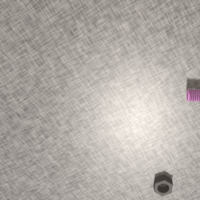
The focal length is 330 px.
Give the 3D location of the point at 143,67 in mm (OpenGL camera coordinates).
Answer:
(55, 41, -412)

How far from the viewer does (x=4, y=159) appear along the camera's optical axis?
1.623 ft

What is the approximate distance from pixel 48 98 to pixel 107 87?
79 millimetres

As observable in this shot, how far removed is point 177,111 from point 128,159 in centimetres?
10.1

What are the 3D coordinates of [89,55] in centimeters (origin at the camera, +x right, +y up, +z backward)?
(-1.2, 5.5, -41.3)

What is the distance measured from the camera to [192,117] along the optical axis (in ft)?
1.426

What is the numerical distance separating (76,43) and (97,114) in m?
0.100

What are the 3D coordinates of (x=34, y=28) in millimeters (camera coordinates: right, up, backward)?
(-78, 85, -406)

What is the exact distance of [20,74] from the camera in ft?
1.423

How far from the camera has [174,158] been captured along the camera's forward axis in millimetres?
465

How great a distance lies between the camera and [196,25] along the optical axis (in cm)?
38.3

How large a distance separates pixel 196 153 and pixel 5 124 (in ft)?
0.879

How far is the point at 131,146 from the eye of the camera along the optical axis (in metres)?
0.464

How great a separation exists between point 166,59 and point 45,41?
0.149 m

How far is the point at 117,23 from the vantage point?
39.2 cm

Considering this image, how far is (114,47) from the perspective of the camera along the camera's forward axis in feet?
1.329

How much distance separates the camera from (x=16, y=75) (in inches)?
17.14
